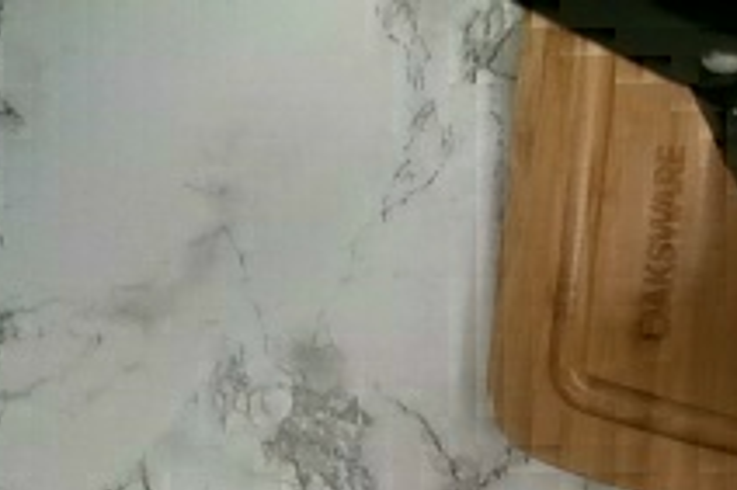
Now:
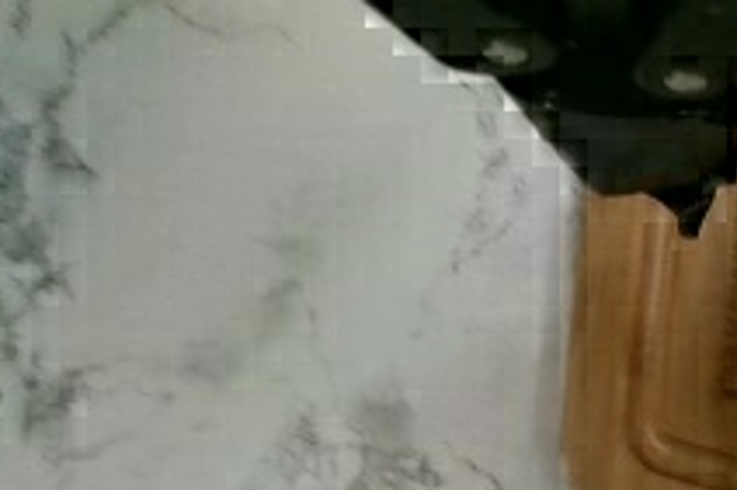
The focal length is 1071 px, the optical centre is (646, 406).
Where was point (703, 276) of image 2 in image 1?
[623, 225]
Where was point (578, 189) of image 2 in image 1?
[504, 141]
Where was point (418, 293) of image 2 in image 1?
[348, 240]
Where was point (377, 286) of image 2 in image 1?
[307, 232]
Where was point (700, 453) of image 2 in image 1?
[620, 392]
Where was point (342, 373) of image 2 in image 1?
[273, 316]
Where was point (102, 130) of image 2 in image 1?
[29, 75]
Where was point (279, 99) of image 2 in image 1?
[209, 47]
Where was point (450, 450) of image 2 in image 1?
[379, 390]
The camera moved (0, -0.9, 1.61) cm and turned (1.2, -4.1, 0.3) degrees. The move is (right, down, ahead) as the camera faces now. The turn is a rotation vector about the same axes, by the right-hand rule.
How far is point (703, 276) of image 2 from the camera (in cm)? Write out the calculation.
Match in image 1: (623, 225)
Lens distortion: small
Without the rotation = (623, 225) rotated by (-1.2, 4.1, -0.3) degrees = (699, 248)
Parallax in y = 248 - 276 = -28 px
Pixels from centre = 248 - 406 = -158 px
Depth = (focal length * move down - pixels from centre * move ahead) / parallax = (1071 * (-0.9) - (-158) * 1.61) / (-28) = (-963.9 - (-254.38)) / (-28) = -709.52 / (-28) = 25.3 cm
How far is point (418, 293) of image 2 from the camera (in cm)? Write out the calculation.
Match in image 1: (348, 240)
Lens distortion: small
Without the rotation = (348, 240) rotated by (-1.2, 4.1, -0.3) degrees = (429, 267)
Parallax in y = 267 - 293 = -26 px
Pixels from centre = 267 - 406 = -139 px
Depth = (focal length * move down - pixels from centre * move ahead) / parallax = (1071 * (-0.9) - (-139) * 1.61) / (-26) = (-963.9 - (-223.79)) / (-26) = -740.11 / (-26) = 28.5 cm
